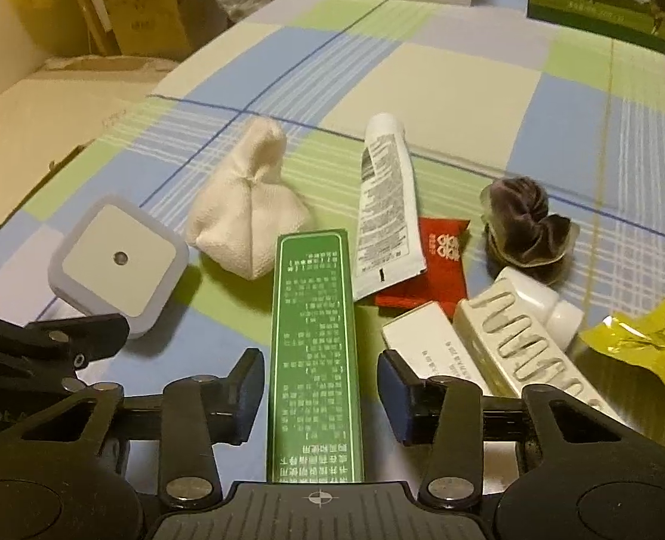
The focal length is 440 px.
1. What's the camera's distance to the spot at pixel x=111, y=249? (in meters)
The depth is 0.212 m.
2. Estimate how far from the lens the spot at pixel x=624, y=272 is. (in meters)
0.228 m from the camera.
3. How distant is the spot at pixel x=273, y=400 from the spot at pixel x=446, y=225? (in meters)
They're about 0.137 m apart.
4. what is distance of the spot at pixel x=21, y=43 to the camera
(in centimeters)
That's 113.3 cm.
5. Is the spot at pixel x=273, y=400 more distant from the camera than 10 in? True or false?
False.
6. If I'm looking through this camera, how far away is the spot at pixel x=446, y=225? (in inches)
Estimated at 9.2 in.
